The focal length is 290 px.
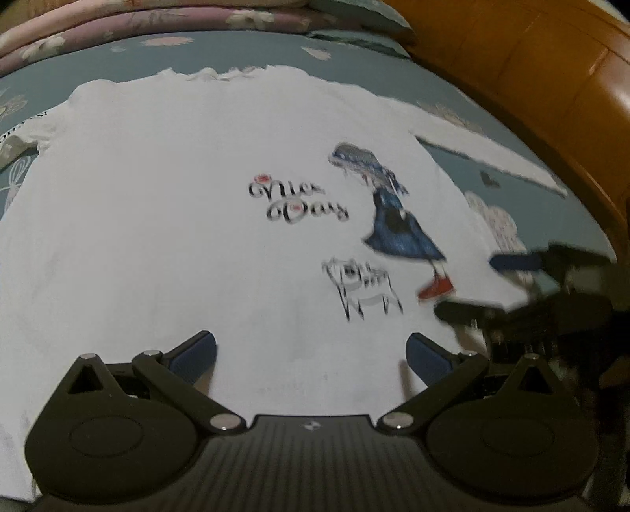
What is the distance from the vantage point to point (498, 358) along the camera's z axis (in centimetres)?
13.4

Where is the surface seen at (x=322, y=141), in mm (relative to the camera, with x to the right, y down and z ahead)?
(12, -134, 296)

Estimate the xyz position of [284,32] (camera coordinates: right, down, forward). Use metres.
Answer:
(-0.097, -0.837, 0.805)

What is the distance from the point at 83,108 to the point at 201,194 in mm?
273

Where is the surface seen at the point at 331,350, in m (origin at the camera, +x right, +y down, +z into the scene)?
(0.011, 0.048, 0.164)

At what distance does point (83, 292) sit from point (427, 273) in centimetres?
24.3

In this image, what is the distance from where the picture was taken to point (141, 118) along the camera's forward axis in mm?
264

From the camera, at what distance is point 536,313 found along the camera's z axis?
134mm

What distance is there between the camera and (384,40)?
0.883 meters

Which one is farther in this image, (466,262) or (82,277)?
(466,262)

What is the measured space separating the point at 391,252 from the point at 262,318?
0.370 ft

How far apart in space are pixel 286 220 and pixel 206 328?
98mm

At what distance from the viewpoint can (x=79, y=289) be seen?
141 millimetres

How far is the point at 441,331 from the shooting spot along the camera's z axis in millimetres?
189

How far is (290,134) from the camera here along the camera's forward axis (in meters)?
0.292

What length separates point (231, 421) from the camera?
0.205 feet

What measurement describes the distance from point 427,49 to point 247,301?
122.6 centimetres

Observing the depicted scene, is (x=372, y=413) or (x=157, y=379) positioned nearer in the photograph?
(x=157, y=379)

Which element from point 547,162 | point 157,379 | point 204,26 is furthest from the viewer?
point 204,26

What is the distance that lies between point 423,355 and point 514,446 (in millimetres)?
79

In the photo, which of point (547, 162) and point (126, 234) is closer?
point (126, 234)

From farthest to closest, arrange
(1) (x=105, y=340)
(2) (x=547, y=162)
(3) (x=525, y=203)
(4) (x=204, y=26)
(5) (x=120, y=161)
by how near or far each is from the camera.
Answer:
(4) (x=204, y=26) > (2) (x=547, y=162) > (3) (x=525, y=203) > (5) (x=120, y=161) > (1) (x=105, y=340)

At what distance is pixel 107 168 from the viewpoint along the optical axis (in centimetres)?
20.4
